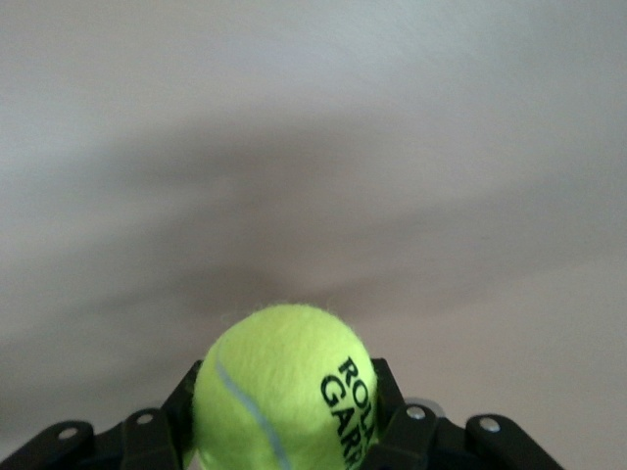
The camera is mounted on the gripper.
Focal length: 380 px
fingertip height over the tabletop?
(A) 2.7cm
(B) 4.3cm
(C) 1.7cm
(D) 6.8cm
(D) 6.8cm
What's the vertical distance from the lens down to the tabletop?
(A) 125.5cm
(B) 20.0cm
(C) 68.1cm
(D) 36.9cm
(B) 20.0cm
